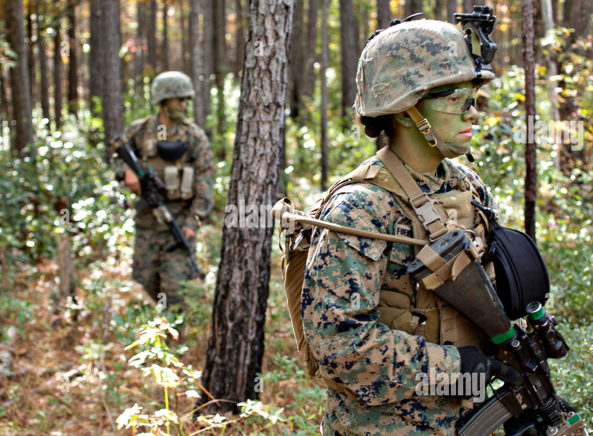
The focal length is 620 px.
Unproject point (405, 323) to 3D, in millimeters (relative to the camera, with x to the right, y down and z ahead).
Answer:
(370, 360, 2124)

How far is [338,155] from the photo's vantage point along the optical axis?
13.5 meters

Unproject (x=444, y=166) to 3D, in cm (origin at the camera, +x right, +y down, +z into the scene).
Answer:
(55, -19, 236)

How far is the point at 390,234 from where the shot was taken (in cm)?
207

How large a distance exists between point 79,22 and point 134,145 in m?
23.5

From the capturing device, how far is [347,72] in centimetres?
1443

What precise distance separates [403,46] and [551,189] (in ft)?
15.6

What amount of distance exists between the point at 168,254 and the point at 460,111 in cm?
419

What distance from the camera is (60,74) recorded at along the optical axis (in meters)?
18.5

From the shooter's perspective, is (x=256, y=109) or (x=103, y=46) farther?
(x=103, y=46)

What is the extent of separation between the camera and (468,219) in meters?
2.28

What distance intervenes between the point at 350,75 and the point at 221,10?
622cm

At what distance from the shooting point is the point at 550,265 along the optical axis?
18.1 feet

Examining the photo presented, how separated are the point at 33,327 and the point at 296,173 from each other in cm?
777

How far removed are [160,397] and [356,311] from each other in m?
2.96

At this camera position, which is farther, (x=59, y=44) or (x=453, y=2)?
(x=59, y=44)

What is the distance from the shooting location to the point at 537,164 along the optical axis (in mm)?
5912

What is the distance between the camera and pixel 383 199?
2105 millimetres

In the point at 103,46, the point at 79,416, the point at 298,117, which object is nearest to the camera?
the point at 79,416

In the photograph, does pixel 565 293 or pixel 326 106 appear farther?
pixel 326 106

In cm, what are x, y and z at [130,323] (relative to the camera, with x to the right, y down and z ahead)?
(-145, 93, 531)

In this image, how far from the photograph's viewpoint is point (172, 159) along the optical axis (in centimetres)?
607

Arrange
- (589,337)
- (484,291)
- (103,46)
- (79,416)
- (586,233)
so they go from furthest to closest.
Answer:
(103,46), (586,233), (79,416), (589,337), (484,291)
